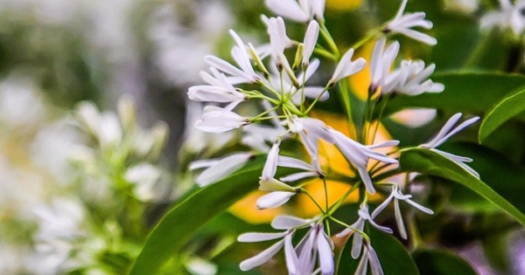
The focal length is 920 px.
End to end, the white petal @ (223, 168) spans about 1.9 cm.
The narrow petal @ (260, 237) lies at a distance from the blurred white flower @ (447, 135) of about 6.1 cm.
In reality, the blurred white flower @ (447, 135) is 1.8 cm wide.
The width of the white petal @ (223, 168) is 0.5 cm.
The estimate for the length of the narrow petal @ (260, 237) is 1.4 cm.
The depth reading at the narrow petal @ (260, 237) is 26.3 cm.
